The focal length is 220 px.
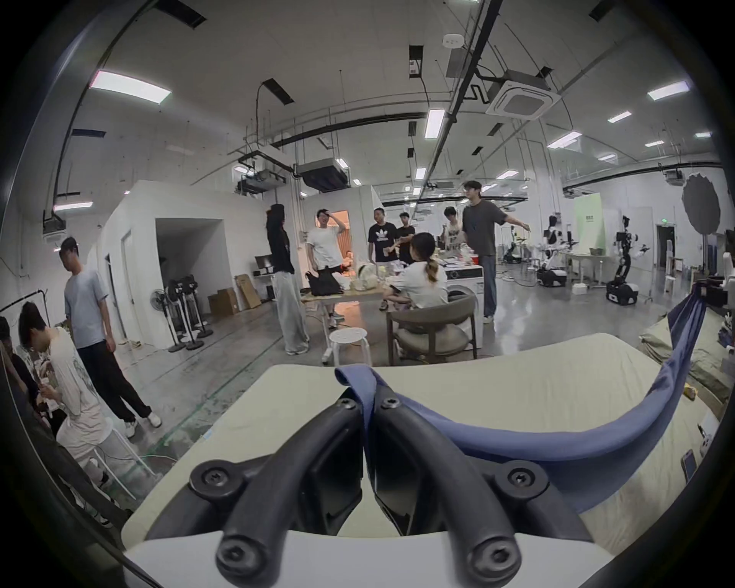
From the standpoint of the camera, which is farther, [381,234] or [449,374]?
[381,234]

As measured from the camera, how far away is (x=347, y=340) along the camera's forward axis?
1.638 m

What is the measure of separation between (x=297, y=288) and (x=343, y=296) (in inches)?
29.91

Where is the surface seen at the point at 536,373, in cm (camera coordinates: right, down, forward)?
(70.7, 33.0, 68.9)

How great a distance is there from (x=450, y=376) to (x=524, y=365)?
357mm

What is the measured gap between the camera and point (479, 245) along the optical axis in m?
2.456

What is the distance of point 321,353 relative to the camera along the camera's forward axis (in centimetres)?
238.8

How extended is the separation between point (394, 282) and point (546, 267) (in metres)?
4.386

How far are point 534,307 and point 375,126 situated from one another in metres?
7.078

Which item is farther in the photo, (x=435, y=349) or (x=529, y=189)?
(x=529, y=189)

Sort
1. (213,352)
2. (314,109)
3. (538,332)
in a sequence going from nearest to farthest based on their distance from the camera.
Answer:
(538,332) → (213,352) → (314,109)

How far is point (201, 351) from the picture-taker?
2636 mm

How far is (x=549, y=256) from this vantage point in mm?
3743

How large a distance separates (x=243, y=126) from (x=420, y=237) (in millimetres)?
6694

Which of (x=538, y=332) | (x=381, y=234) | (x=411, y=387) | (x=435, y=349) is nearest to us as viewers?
(x=411, y=387)

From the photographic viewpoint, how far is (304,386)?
2.844 feet

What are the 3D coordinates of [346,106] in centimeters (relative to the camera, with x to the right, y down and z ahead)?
(-57.8, -499.2, 431.2)

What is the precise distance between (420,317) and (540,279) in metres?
4.679

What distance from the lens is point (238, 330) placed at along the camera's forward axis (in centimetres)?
349.9

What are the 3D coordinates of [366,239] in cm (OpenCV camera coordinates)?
(-3.6, -173.6, 676.5)

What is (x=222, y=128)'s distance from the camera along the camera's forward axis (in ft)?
13.391

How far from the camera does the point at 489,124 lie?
209.85 inches

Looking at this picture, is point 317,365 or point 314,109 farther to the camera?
point 314,109
